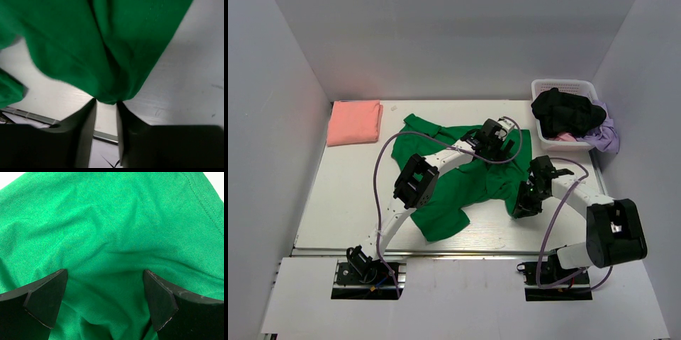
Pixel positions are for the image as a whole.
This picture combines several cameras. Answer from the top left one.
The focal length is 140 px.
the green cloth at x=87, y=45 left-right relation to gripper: Left.
